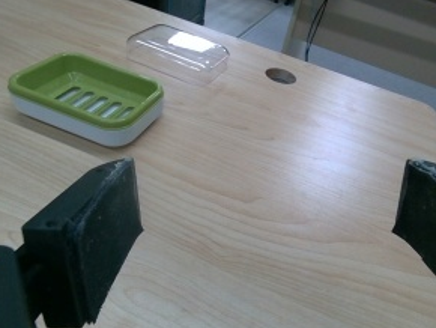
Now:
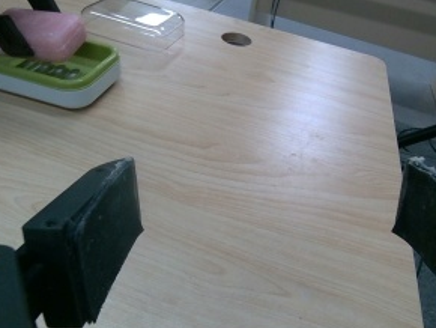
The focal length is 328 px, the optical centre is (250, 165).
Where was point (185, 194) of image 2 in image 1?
[225, 259]
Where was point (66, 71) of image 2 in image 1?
[108, 104]
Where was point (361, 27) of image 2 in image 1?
[398, 61]
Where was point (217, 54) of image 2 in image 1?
[260, 92]
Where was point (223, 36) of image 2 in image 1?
[266, 72]
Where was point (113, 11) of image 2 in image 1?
[159, 40]
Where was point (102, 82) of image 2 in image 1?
[145, 119]
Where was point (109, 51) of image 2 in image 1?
[154, 87]
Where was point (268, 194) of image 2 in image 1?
[315, 265]
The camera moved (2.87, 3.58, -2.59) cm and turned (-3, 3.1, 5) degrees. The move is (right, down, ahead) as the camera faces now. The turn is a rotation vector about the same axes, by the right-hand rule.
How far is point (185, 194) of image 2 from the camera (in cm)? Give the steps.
In image 1: (225, 259)
Lens distortion: small
Without the rotation = (225, 259) rotated by (3, -3.1, -5) degrees = (215, 244)
Disparity in y = 244 - 194 = 50 px
Pixels from centre = 244 - 165 = 79 px
Depth = (focal length * move down - pixels from centre * move ahead) / disparity = (328 * 3.58 - 79 * (-2.59)) / 50 = (1174.24 - (-204.61)) / 50 = 1378.85 / 50 = 27.6 cm
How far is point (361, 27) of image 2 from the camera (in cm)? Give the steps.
In image 1: (398, 61)
Lens distortion: small
Without the rotation = (398, 61) rotated by (3, -3.1, -5) degrees = (369, 33)
Disparity in x = 369 - 361 = 8 px, too small to triangulate
Depth by eye: about 141.0 cm
